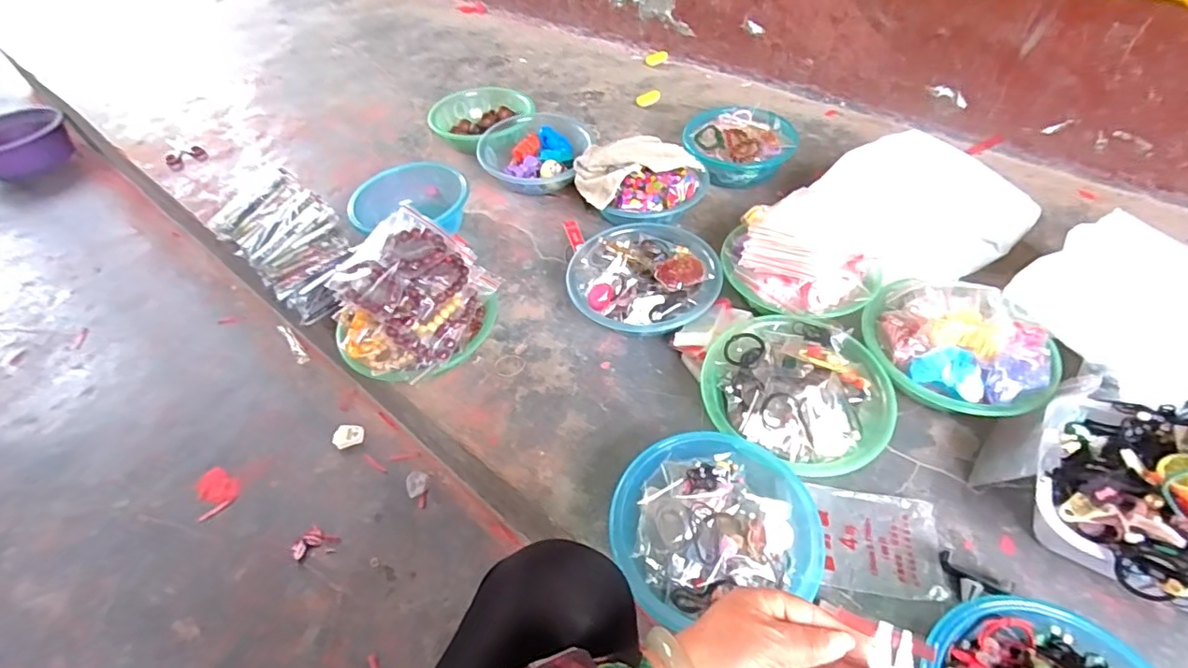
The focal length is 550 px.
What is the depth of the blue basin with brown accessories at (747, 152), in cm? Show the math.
Opposite edges: (681, 145), (798, 145)
Actual span ≈ 24.3 cm
Span in the image = 798 - 681 = 117 px
Depth = focal length * actual span / span in the image = 550 * 24.3 / 117 = 114.2 cm
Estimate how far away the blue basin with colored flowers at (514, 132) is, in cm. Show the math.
Opposite edges: (478, 143), (593, 143)
Actual span ≈ 24.1 cm
Span in the image = 593 - 478 = 115 px
Depth = focal length * actual span / span in the image = 550 * 24.1 / 115 = 115.3 cm
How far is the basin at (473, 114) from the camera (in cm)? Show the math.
Opposite edges: (442, 139), (515, 90)
Actual span ≈ 20.3 cm
Span in the image = sqrt((515 - 442)^2 + (139 - 90)^2) = 88 px
Depth = focal length * actual span / span in the image = 550 * 20.3 / 88 = 126.9 cm
